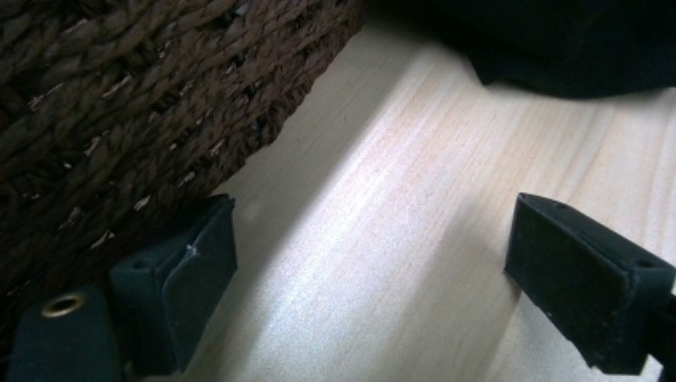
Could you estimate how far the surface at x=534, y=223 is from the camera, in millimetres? Approximately 79 millimetres
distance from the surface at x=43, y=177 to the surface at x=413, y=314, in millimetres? Approximately 90 millimetres
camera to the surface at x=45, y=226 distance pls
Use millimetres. Approximately 67 millimetres
